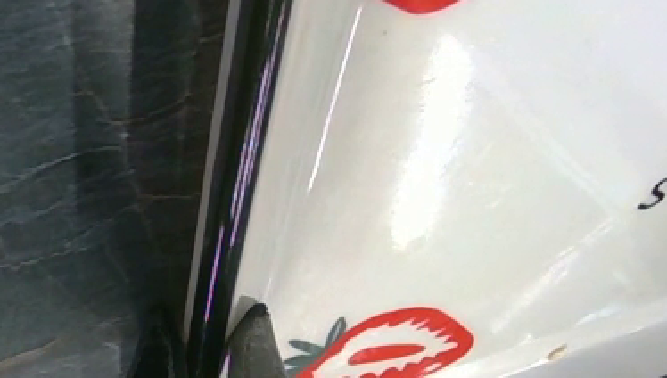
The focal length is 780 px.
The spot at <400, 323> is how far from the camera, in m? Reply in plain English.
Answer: The camera is 0.191 metres from the spot at <400, 323>.
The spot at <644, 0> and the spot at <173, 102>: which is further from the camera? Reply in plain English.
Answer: The spot at <644, 0>, by depth.
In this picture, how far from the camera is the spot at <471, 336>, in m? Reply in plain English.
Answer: 0.217 metres from the camera.
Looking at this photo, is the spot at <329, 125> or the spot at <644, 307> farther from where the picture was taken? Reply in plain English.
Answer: The spot at <644, 307>, it's more distant.
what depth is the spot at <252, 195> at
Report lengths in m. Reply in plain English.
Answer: It's 0.124 metres away.
